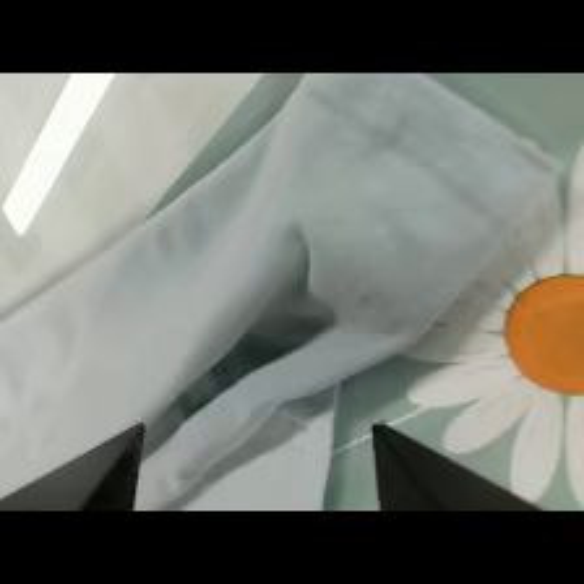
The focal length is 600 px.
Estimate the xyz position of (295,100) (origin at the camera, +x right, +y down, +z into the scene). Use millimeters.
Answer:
(15, -80, 213)

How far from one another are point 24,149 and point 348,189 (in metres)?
0.195

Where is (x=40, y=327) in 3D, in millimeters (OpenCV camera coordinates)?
(-125, 1, 350)

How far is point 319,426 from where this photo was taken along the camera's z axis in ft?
0.824

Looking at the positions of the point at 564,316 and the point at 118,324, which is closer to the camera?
the point at 564,316

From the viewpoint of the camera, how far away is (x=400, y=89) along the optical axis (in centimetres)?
19.2

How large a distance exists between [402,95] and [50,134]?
18.8cm

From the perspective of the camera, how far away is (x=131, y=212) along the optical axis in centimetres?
28.2

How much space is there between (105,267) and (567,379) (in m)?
0.211

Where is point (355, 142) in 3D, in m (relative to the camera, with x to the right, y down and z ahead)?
(0.035, -0.063, 0.205)

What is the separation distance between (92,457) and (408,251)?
0.120 m

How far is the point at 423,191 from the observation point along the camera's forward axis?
0.196m

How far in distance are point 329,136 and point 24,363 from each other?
0.248 meters

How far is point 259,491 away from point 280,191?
0.463 ft

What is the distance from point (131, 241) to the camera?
0.284 meters

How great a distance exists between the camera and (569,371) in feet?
0.598

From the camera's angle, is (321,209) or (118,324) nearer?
(321,209)

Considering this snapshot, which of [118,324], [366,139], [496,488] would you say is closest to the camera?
[496,488]

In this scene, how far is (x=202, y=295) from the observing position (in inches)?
10.40

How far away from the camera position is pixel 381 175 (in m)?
0.203

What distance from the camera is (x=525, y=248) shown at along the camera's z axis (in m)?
0.183

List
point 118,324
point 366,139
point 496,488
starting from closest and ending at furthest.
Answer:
1. point 496,488
2. point 366,139
3. point 118,324
